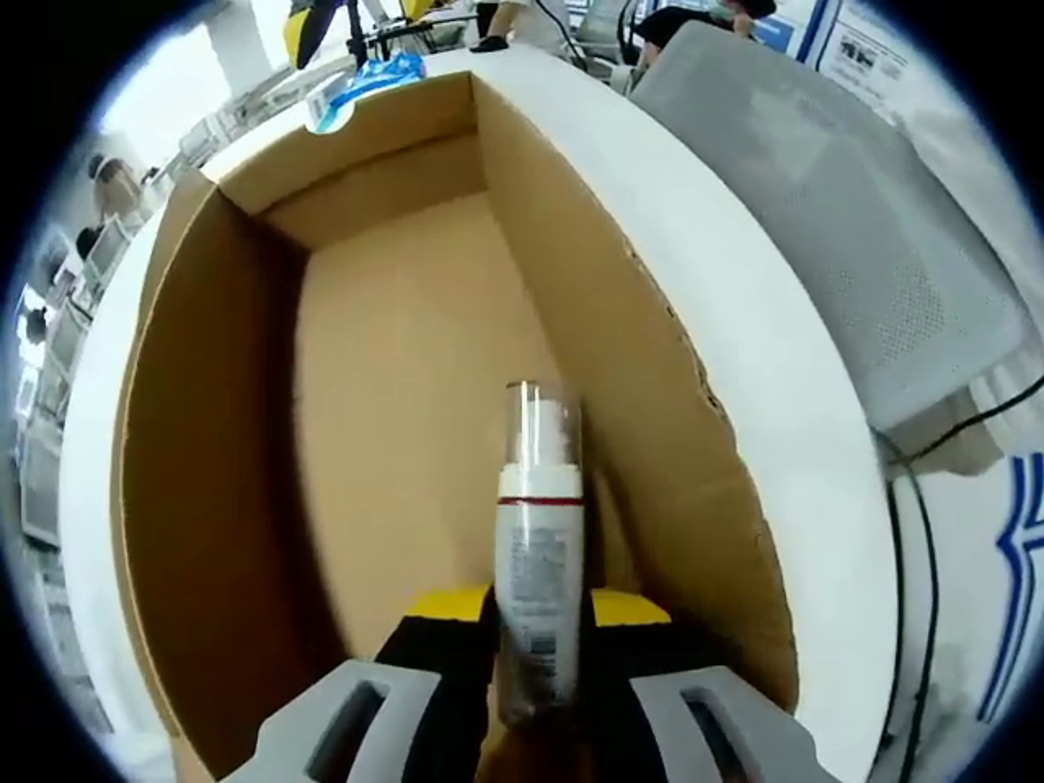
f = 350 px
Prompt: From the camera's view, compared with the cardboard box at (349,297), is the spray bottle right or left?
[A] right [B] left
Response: A

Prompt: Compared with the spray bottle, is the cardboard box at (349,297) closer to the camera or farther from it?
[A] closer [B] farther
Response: B

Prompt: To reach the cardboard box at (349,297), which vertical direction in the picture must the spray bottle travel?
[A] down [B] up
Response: B

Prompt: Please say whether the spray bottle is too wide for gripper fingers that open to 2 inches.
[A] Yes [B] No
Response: B

